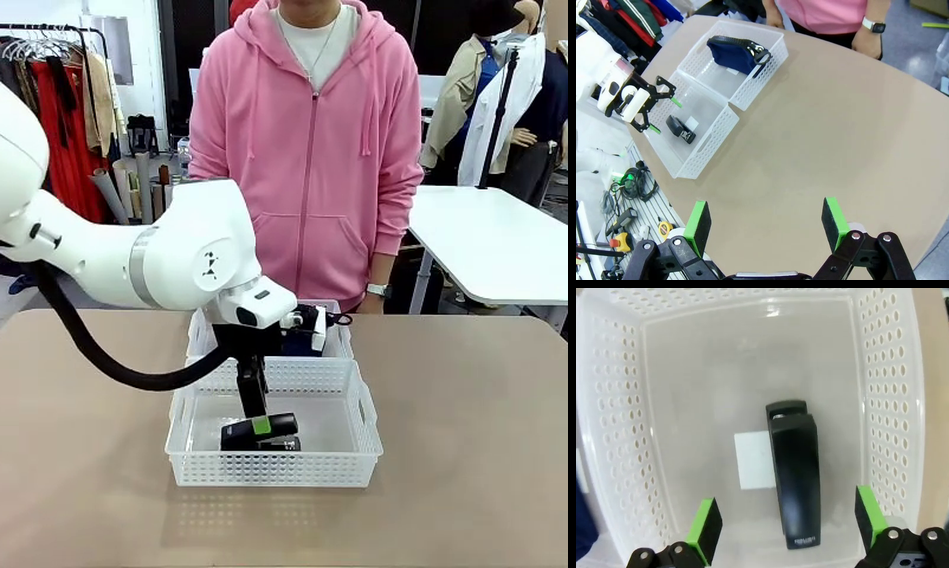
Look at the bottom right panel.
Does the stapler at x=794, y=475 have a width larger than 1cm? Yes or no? yes
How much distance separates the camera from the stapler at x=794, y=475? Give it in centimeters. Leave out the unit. 15.4
